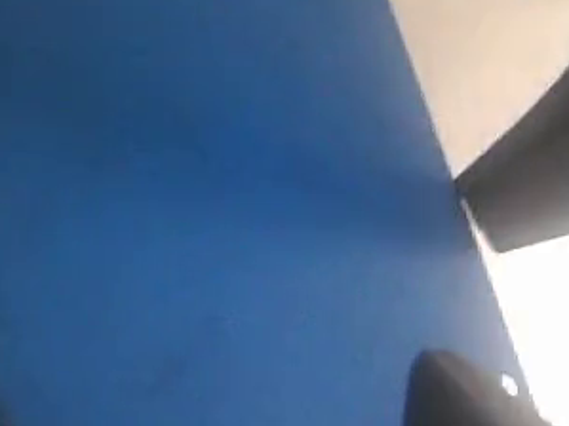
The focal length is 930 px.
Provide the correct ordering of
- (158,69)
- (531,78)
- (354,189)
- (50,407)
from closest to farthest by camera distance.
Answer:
(50,407), (158,69), (354,189), (531,78)

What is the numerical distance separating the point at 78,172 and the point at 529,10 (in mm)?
254

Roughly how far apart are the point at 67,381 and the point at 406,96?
13.3cm

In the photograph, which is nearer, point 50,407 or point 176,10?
point 50,407

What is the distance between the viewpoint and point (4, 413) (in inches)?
5.70

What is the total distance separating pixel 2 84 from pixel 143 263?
0.041m

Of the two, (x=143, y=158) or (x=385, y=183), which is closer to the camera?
(x=143, y=158)

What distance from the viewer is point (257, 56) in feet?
0.685

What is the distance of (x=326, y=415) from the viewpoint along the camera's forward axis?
7.97 inches

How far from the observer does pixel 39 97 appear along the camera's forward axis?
0.161 m

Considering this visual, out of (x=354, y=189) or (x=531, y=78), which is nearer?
(x=354, y=189)

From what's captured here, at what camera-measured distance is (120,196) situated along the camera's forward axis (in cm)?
17.1

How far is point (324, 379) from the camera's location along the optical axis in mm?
205

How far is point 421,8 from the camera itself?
31.1 cm

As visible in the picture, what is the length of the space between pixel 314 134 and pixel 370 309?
43 mm

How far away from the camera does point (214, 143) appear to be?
0.192 meters

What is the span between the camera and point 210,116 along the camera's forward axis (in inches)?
7.61

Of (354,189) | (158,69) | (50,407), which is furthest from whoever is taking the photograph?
(354,189)

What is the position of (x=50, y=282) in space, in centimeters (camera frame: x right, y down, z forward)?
(-4.0, 1.2, 15.6)

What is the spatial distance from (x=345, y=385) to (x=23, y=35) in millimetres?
103

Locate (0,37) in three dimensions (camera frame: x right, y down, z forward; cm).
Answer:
(-4.9, -3.0, 15.8)

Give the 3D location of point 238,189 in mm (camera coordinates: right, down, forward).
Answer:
(-10, -5, 196)

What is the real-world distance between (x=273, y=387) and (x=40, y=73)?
0.257 feet
